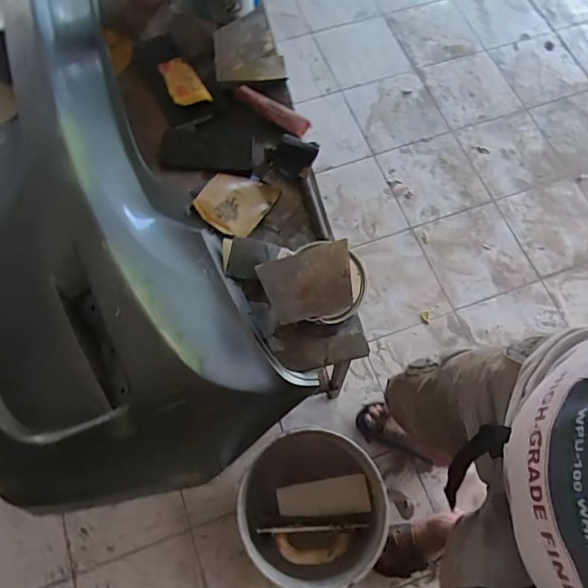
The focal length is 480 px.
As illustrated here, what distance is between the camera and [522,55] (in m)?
1.760

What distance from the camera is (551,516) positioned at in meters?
0.323

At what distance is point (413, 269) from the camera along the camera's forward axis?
145.1 cm

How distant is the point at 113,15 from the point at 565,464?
1.115 m

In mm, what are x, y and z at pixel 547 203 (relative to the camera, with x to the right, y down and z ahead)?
(811, -289, 1542)

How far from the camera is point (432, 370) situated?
757mm

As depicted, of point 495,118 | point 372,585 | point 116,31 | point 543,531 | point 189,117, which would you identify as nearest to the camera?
point 543,531

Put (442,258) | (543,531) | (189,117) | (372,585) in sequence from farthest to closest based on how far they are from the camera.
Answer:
(442,258) → (372,585) → (189,117) → (543,531)

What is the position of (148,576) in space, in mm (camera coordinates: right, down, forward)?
(-350, 680, 1160)

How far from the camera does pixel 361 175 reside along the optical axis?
1569mm

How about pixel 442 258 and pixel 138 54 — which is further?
pixel 442 258

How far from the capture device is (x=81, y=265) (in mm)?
729

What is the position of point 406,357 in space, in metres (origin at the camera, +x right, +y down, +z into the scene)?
(0.320, 0.180, 1.366)

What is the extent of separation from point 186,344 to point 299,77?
1331 mm

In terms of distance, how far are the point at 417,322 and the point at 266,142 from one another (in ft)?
2.403

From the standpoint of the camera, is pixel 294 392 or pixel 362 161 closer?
pixel 294 392

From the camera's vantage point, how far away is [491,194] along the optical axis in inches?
60.58

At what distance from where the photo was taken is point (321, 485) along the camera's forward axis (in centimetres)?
102.3

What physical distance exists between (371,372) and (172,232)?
0.780m

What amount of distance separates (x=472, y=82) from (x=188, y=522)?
1.675m

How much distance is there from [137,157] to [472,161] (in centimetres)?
117.0

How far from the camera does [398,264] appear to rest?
57.17 inches
